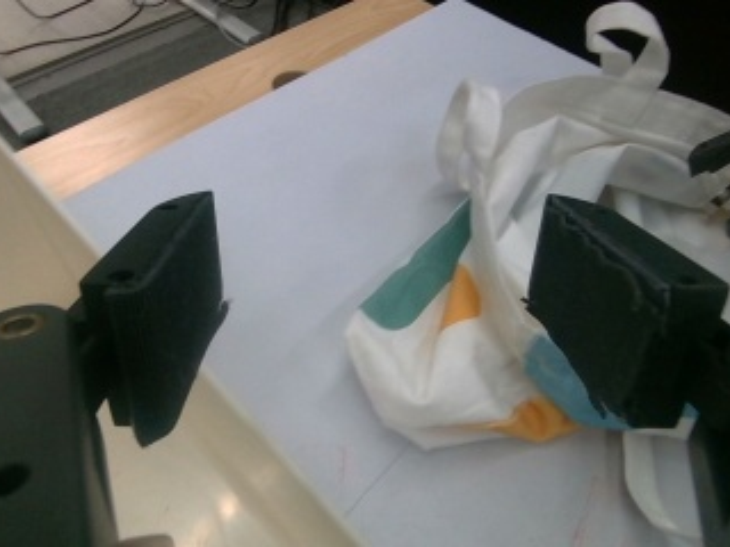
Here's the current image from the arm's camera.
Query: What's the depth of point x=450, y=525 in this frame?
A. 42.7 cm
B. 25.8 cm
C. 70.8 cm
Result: B
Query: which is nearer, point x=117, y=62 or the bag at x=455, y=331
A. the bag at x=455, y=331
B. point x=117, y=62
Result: A
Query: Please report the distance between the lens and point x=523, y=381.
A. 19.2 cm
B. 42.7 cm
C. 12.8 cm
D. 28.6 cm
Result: D
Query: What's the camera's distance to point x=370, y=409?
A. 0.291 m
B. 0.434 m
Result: A
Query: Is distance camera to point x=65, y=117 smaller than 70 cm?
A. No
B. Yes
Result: A
